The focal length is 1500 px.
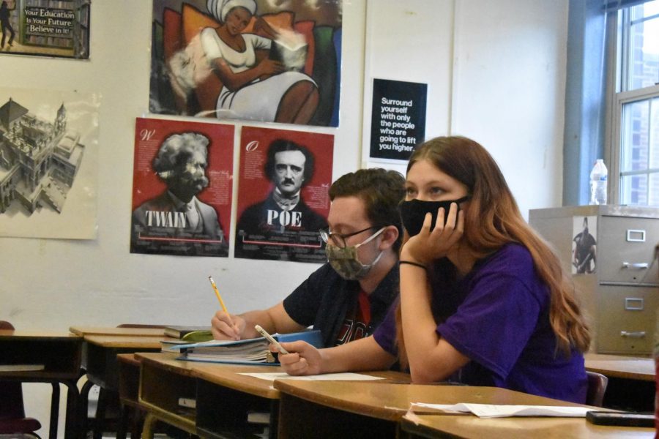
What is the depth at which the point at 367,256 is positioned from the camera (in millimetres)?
4368

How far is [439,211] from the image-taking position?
3.41 m

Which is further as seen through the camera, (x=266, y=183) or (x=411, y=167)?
(x=266, y=183)

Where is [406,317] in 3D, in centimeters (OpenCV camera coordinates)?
(17, 22, 334)

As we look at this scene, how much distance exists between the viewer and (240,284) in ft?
27.9

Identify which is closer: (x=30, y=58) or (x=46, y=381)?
(x=46, y=381)

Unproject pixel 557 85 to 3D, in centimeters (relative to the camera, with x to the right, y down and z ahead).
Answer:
(146, -86, 959)

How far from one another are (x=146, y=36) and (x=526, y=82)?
2.53 meters

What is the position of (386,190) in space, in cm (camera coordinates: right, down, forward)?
(17, -9, 451)

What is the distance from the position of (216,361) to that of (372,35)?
5287 mm

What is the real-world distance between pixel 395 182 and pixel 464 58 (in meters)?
4.79

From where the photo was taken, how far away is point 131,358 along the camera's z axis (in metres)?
4.64

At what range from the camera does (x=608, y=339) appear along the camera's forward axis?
7.72 meters

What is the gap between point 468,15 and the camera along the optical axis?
9265 millimetres

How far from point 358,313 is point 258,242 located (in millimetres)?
4159

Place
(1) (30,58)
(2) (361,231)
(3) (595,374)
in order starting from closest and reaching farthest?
(3) (595,374), (2) (361,231), (1) (30,58)

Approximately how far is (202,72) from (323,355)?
16.7ft

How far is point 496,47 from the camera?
938 centimetres

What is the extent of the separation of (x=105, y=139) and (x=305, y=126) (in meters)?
1.20

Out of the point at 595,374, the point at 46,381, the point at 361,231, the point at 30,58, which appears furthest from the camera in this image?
the point at 30,58

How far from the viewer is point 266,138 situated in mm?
8602

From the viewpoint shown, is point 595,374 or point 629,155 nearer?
point 595,374

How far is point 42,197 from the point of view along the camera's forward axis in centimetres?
810
